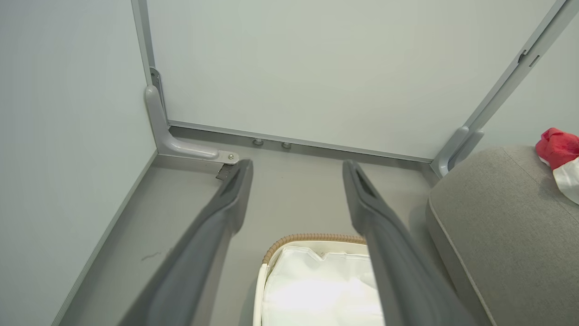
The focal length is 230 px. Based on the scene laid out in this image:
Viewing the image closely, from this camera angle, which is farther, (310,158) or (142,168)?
(310,158)

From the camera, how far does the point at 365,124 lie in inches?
27.97

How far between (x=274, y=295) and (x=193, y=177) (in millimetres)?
391

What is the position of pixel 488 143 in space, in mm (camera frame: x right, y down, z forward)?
(717, -70, 777)

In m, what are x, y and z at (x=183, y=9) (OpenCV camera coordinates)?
(-0.234, -0.340, 0.477)

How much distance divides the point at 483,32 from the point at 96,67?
832 millimetres

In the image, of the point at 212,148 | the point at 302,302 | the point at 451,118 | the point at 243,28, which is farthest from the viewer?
the point at 451,118

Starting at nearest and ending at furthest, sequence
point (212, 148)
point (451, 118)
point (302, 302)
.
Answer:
point (302, 302) → point (212, 148) → point (451, 118)

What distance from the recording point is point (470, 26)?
52.2 centimetres

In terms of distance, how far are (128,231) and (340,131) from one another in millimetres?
628

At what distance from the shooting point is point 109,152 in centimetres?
38.8

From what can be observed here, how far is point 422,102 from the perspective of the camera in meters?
0.664

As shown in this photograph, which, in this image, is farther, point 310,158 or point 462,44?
point 310,158

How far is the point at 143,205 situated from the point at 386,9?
2.439ft

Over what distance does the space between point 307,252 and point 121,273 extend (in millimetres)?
371

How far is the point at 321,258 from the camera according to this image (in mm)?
439

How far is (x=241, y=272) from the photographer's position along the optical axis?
0.490 meters

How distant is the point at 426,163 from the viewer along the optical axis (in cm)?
92.3

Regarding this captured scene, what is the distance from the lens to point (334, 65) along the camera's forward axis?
1.899 ft

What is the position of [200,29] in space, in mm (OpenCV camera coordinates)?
(-208, -310, 508)

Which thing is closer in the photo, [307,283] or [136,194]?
[307,283]

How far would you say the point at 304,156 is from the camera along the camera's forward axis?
2.644 feet

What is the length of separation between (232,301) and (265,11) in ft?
2.029
